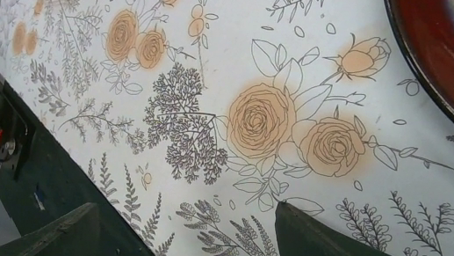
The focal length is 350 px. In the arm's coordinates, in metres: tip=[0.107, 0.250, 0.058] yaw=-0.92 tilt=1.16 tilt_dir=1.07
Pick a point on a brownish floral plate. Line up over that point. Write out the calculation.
Brownish floral plate: at (427, 31)
Going straight down, the gripper lands at: (246, 211)
Error right in the image: about 0.087 m
Error up in the image: about 0.060 m
Image right, in the arm's axes = (cos(yaw), sin(yaw)) = (cos(-0.92), sin(-0.92)) = (0.606, -0.796)
Image up, in the arm's axes = (-sin(yaw), cos(yaw)) = (0.796, 0.606)
Move = error right * image right + error up * image up = 0.087 * (0.606, -0.796) + 0.060 * (0.796, 0.606) = (0.100, -0.033) m
Target = tip + move = (0.107, 0.250) + (0.100, -0.033) = (0.207, 0.217) m
Distance to move = sqrt(0.100^2 + (-0.033)^2) = 0.105 m
Lined up to begin with (within 0.02 m)? 0.105 >= 0.02, so no
